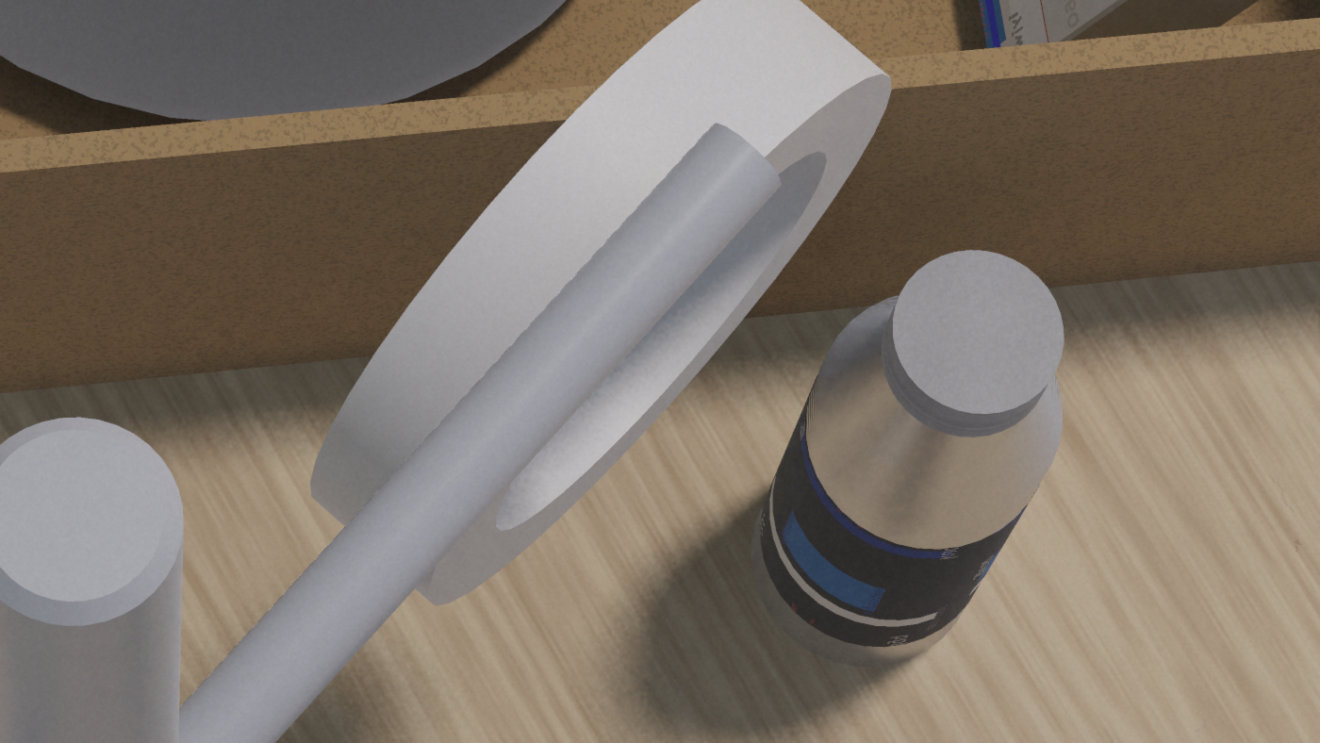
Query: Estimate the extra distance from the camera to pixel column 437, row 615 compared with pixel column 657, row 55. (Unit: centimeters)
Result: 24.8
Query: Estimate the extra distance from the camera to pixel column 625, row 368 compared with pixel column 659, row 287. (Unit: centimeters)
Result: 10.5
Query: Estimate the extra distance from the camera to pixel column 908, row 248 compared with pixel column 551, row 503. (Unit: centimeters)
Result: 18.6
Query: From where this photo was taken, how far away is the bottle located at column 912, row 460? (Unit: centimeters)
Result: 82.0
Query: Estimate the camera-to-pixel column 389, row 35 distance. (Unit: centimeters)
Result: 93.8
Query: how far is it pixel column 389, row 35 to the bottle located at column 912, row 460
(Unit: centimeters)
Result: 17.6
